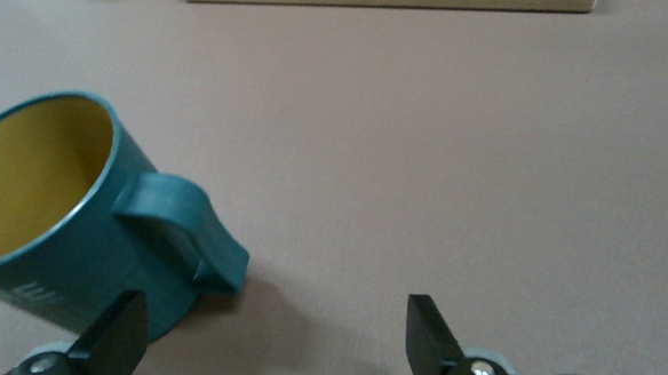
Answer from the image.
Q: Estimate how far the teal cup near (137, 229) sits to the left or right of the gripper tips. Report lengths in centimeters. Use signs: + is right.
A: -5.1
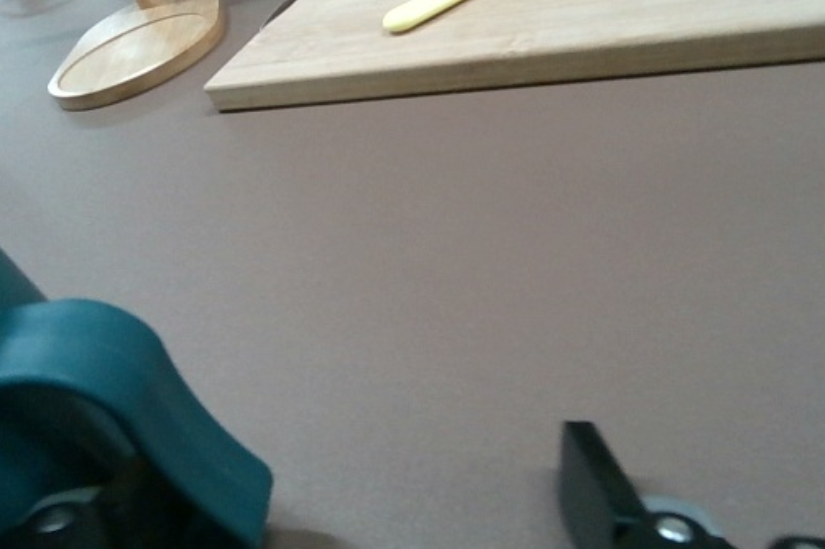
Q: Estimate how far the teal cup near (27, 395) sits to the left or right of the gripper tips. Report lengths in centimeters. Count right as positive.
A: -5.5
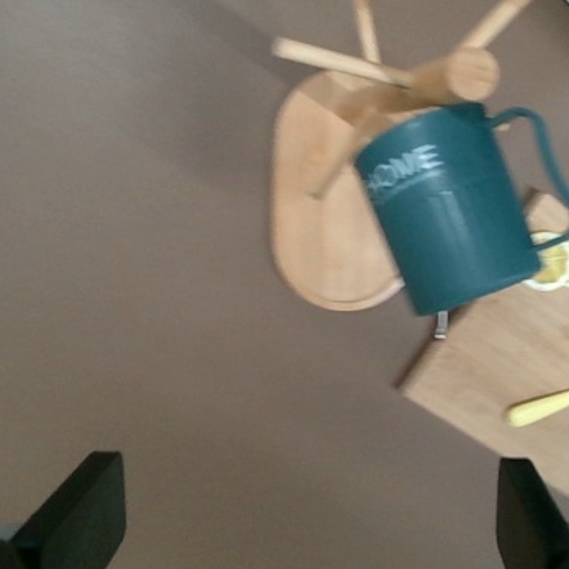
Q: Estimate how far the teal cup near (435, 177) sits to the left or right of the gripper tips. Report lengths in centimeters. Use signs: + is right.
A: +5.1
